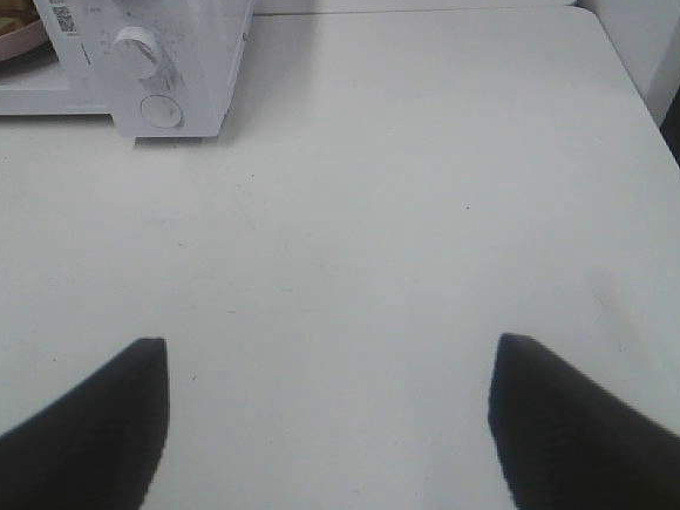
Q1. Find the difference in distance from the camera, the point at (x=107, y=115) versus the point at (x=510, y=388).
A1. 468 mm.

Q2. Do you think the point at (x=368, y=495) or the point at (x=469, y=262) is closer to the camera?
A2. The point at (x=368, y=495).

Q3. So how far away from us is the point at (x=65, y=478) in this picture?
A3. 76 mm.

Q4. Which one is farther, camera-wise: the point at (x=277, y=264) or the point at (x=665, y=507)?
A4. The point at (x=277, y=264).

